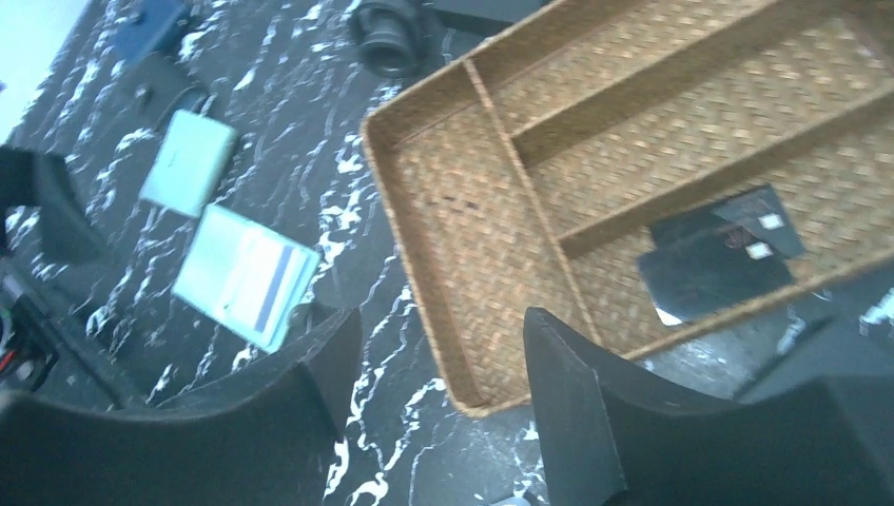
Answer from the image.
Prompt: Which way to the black card near 721,268 from the tool tip, left or right?
A) left
B) right
Response: B

Prompt: camera to the black card near 721,268 distance pls
A) 1991 mm
B) 312 mm
C) 1074 mm
D) 579 mm
Response: B

